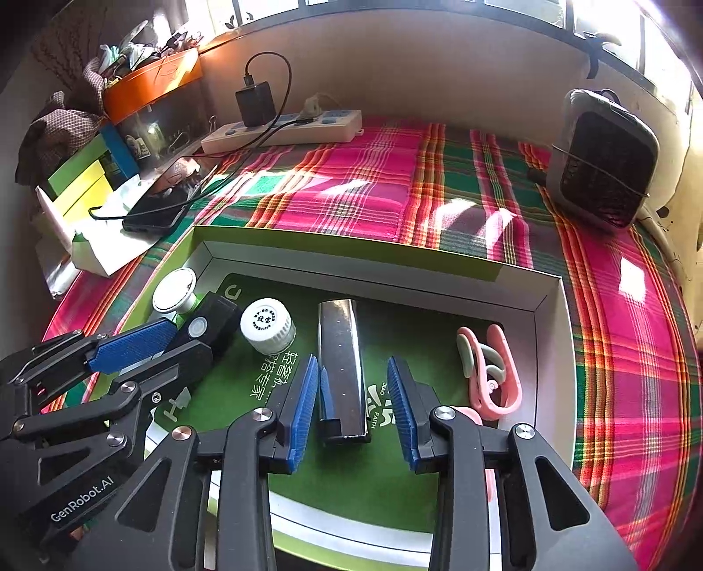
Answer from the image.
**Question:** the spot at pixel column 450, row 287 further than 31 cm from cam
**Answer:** no

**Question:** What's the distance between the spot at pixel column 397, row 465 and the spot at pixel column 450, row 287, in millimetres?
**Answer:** ~98 mm

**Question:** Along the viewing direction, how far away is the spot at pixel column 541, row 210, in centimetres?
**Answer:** ~20.5 cm

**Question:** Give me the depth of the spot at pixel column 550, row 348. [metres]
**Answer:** ~0.112 m

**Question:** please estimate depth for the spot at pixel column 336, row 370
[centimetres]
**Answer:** ~12.6 cm

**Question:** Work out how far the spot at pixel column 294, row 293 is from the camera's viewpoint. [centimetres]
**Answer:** ~16.8 cm

